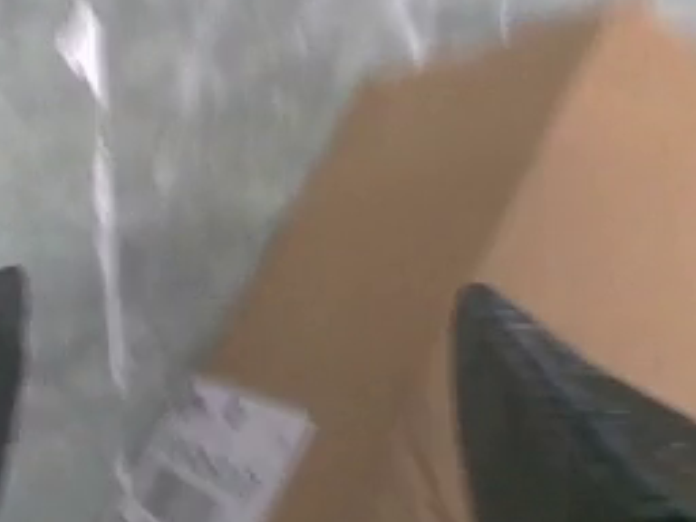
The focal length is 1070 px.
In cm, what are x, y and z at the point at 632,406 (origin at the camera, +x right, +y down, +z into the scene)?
(2.6, 1.3, 10.1)

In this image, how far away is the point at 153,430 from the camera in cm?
26.8

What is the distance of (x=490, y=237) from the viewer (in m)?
0.187

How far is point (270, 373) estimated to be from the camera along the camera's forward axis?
234 millimetres

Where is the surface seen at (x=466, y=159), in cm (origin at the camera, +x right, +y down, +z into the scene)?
(2.3, -2.0, 21.1)

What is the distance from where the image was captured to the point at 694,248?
0.204m

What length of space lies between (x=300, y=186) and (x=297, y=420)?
0.289 ft

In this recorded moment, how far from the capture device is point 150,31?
0.265 meters

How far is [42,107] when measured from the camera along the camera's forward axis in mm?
254

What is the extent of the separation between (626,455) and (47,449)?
196 millimetres

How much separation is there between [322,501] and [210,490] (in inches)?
1.85

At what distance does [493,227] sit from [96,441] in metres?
0.125

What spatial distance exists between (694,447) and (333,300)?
5.49 inches

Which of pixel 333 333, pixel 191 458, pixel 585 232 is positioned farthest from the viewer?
pixel 191 458

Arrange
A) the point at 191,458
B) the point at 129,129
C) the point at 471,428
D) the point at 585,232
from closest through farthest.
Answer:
the point at 471,428
the point at 585,232
the point at 191,458
the point at 129,129

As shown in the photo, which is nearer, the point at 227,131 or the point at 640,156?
the point at 640,156

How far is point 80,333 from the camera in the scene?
26.0cm

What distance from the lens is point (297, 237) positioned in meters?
0.268

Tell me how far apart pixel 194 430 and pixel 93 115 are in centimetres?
8.1

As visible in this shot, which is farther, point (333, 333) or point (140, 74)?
point (140, 74)

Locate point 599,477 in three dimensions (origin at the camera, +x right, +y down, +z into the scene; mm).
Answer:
(19, 16, 85)

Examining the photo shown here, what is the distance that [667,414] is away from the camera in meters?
0.099
